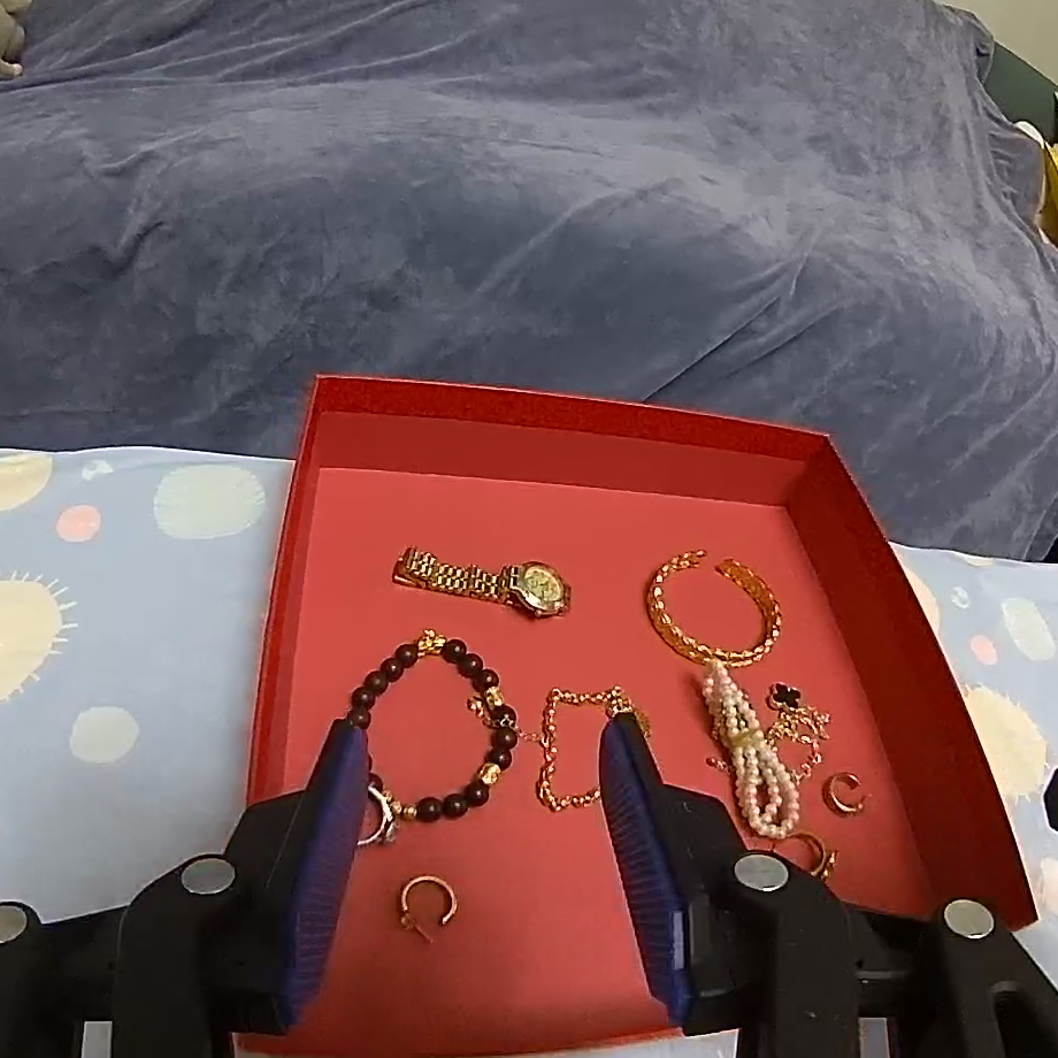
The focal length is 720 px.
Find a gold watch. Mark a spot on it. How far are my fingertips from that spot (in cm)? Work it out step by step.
Where the fingertips would meet: at (486, 751), depth ≈ 13.1 cm
Gold watch: at (490, 582), depth ≈ 27.9 cm
Forward = object depth − fingertip depth = 27.9 − 13.1 = 14.8 cm
Right of the fingertips ≈ 0.1 cm
Down from the fingertips ≈ -2.8 cm
Straight-line distance = √(forward² + right² + down²) = √(14.8² + 0.1² + (-2.8)²) = 15.1 cm
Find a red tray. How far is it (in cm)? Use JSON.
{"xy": [865, 533], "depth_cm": 28.3}
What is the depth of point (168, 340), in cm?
64.7
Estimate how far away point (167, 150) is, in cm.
57.7
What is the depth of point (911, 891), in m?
0.216
